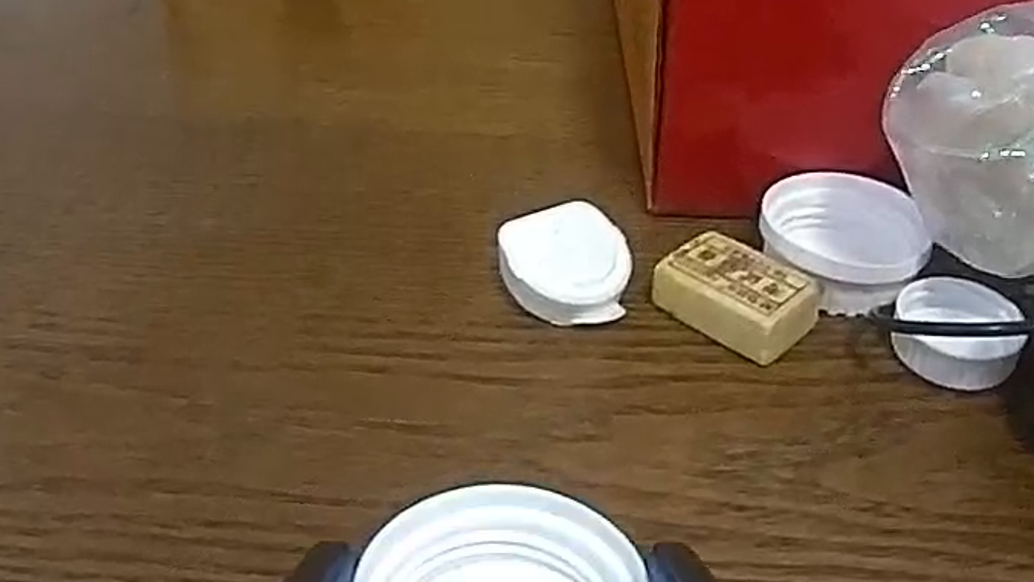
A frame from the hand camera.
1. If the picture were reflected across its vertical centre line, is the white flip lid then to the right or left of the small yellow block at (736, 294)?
right
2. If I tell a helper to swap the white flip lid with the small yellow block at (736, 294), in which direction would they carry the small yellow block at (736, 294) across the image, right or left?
left
